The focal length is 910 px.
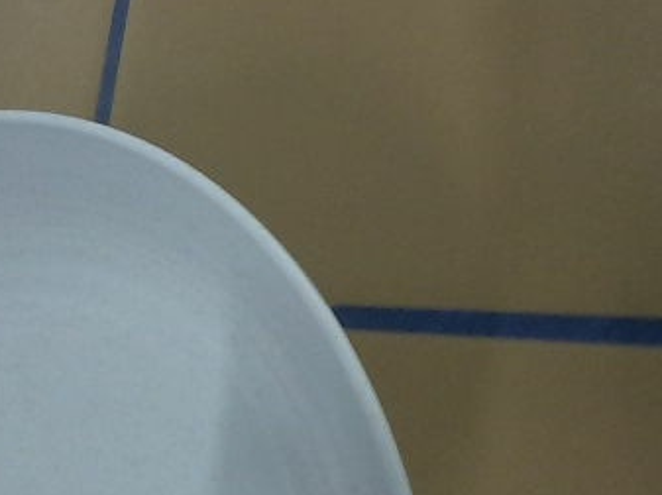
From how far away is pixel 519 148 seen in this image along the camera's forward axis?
1.115ft

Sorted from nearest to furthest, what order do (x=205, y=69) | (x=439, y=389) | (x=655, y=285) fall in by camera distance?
(x=655, y=285)
(x=439, y=389)
(x=205, y=69)

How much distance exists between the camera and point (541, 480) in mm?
311

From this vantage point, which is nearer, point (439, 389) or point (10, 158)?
point (10, 158)

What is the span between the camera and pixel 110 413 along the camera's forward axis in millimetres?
200

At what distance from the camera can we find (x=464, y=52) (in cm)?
36.0

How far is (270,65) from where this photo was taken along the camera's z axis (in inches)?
15.99

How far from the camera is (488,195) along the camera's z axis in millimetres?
342

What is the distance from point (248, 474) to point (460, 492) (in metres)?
0.153

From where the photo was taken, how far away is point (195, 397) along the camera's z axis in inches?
7.68

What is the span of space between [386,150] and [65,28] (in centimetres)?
21.0

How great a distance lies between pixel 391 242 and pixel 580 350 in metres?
0.084

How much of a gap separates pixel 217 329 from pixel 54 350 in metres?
0.039

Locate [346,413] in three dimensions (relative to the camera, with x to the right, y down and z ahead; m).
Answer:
(0.003, 0.033, 0.182)

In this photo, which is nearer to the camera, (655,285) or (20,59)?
(655,285)

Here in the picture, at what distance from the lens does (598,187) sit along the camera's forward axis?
32.3 centimetres

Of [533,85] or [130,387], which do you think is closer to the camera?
[130,387]

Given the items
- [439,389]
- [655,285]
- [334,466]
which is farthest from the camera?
[439,389]

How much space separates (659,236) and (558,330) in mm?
47

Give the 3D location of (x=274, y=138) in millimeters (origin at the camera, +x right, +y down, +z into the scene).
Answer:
(-25, -48, 396)

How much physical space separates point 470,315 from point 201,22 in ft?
0.655

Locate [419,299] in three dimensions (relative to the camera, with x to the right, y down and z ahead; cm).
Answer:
(3.4, 2.0, 34.6)

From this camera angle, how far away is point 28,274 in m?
0.206
